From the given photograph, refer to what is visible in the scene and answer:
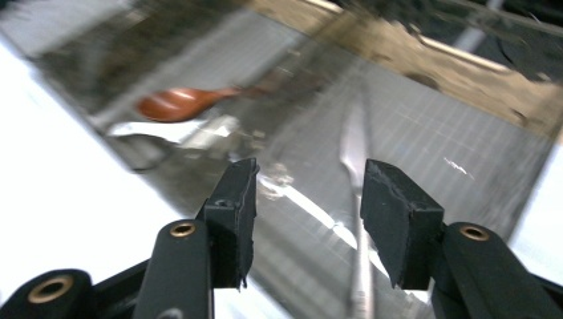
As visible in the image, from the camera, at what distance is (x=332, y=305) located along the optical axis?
0.625 feet

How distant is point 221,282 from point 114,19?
39.3 centimetres

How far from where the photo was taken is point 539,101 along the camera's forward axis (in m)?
0.241

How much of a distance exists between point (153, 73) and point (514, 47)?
0.349m

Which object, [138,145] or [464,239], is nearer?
[464,239]

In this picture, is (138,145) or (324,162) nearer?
(324,162)

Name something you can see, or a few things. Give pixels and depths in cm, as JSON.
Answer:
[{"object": "red-brown spoon", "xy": [179, 101], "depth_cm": 27.7}]

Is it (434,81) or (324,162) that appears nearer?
(324,162)

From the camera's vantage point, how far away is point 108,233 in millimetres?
232

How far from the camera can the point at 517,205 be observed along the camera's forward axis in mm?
147

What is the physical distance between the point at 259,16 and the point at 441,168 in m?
0.282

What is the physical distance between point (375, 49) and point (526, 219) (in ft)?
0.654

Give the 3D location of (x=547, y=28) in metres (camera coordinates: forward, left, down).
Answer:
(0.213, -0.197, -0.097)

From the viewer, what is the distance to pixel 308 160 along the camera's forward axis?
0.820ft

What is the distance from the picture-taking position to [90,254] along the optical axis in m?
0.224

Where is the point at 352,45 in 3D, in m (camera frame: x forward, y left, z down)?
(0.275, -0.068, -0.109)

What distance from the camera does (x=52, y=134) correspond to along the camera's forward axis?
0.977 ft

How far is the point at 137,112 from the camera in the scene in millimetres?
279
